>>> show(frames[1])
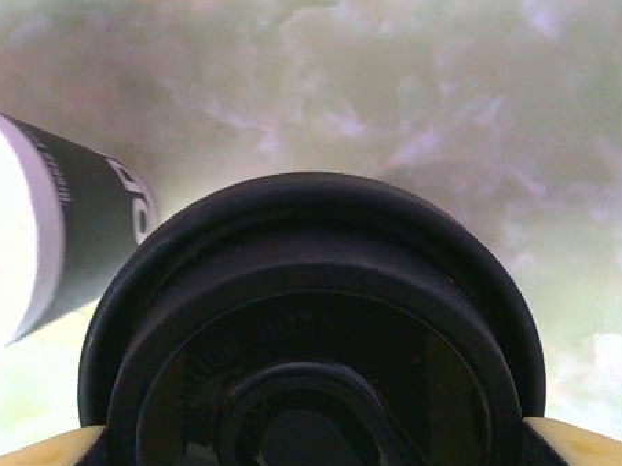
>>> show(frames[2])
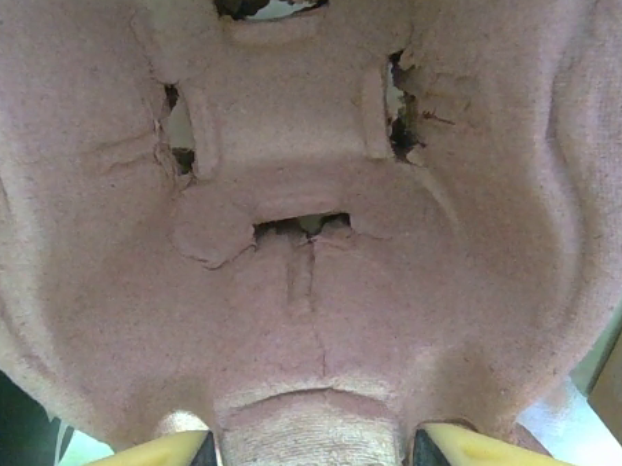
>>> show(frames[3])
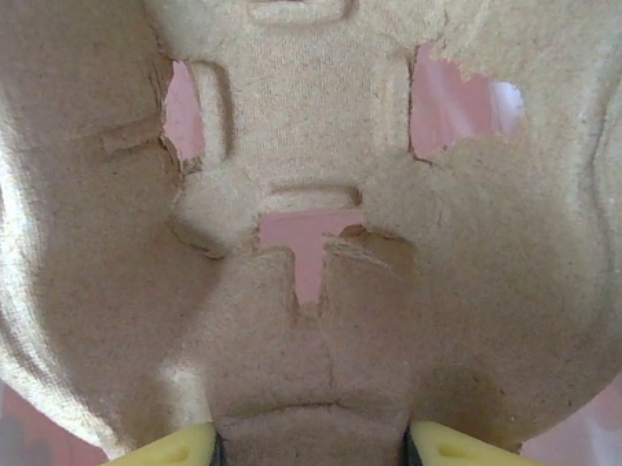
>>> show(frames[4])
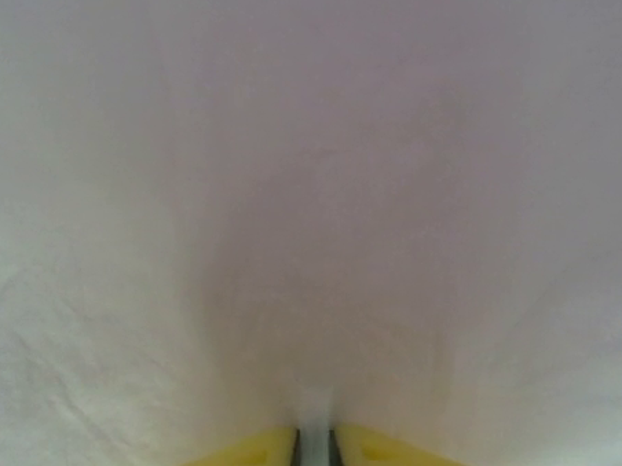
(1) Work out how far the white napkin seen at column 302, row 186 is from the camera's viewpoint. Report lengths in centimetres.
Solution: Around 8 centimetres.
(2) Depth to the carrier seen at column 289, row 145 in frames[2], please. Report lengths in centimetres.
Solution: Around 12 centimetres.
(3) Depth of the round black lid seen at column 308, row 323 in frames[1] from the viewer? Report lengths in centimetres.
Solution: Around 8 centimetres.
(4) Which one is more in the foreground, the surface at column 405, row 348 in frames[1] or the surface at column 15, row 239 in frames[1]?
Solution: The surface at column 405, row 348 in frames[1].
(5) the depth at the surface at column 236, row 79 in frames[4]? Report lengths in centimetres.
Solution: Around 7 centimetres.
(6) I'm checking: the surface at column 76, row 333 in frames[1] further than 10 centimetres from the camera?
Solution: Yes.
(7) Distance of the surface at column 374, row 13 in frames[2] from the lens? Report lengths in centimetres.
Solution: Around 11 centimetres.
